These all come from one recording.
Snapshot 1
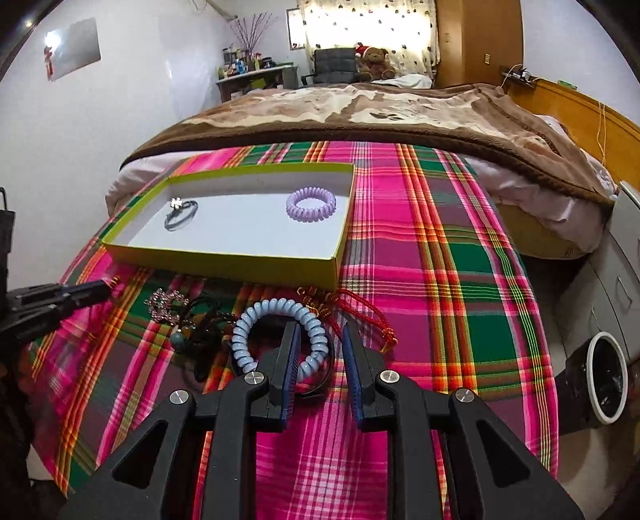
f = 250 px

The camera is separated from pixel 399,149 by 361 millimetres.
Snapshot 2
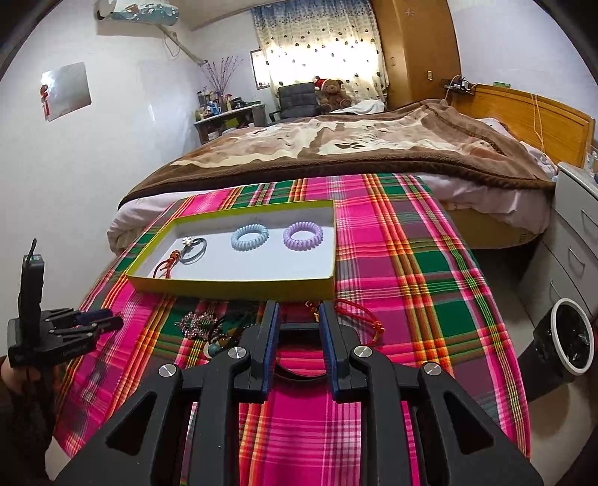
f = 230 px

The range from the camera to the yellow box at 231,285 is 216 millimetres.
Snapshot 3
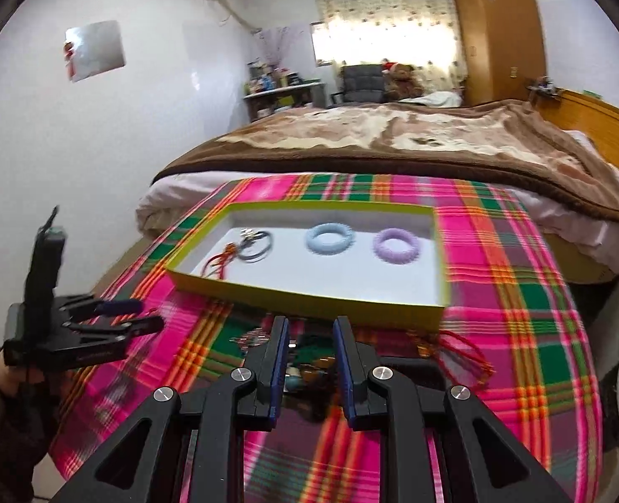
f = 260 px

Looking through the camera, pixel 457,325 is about 184 millimetres away.
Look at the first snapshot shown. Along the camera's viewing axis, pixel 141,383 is 132 millimetres out.
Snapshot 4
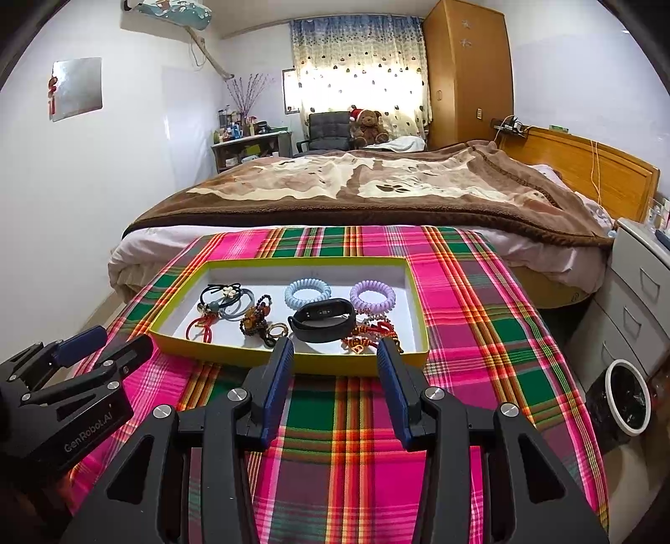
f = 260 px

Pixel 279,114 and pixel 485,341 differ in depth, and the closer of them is pixel 485,341.
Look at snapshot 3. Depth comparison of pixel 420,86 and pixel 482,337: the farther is pixel 420,86.
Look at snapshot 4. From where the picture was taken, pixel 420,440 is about 64 millimetres away.
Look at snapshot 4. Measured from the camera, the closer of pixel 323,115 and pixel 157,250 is pixel 157,250.
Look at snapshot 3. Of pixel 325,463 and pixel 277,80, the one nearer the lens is pixel 325,463.
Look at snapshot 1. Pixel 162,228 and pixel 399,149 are 367 millimetres apart.
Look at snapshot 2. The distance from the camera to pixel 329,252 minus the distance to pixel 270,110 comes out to -2100 millimetres.
